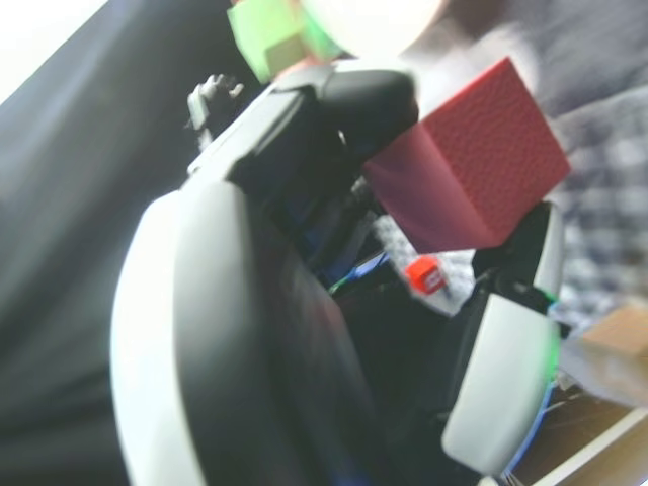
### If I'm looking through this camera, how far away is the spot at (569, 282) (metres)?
0.165

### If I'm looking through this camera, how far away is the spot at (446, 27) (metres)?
0.135

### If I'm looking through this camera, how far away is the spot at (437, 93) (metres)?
0.163

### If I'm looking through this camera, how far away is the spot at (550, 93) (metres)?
0.115

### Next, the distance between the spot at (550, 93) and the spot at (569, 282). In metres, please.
0.092

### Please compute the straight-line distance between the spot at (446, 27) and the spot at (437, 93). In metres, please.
0.031

